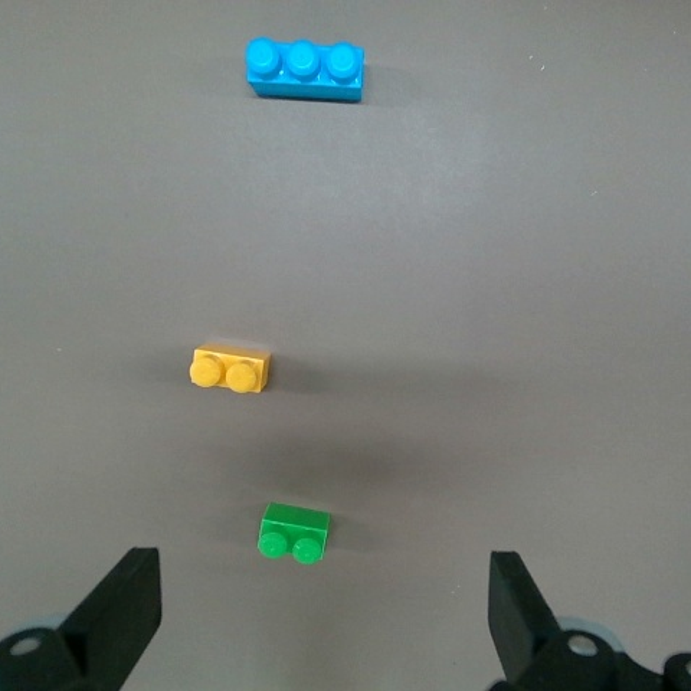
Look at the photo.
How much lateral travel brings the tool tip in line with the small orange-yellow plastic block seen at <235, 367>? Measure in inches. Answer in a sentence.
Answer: Laterally, the small orange-yellow plastic block seen at <235, 367> lies away from the gripper tips by 4.0 in left.
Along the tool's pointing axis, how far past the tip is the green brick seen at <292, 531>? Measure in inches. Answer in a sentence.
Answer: The fingertips would come level with the green brick seen at <292, 531> after a forward move of 13.8 in.
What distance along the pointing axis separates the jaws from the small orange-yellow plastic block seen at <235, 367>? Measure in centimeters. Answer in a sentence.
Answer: Depth-wise, along the approach, the small orange-yellow plastic block seen at <235, 367> lies in front of the fingers by 32.4 cm.
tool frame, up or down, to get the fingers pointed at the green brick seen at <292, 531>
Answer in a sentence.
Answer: To aim directly at the green brick seen at <292, 531>, the end effector must shift, in its own frame, down.
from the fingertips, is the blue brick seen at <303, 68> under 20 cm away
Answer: No
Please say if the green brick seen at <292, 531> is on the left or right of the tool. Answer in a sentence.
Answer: To bring the tool in line with the green brick seen at <292, 531>, nudge it left.
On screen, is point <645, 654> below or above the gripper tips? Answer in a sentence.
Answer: Point <645, 654> appears below the gripper tips in the picture.
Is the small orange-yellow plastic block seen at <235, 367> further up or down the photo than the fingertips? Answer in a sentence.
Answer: In the photo, the small orange-yellow plastic block seen at <235, 367> appears further up.
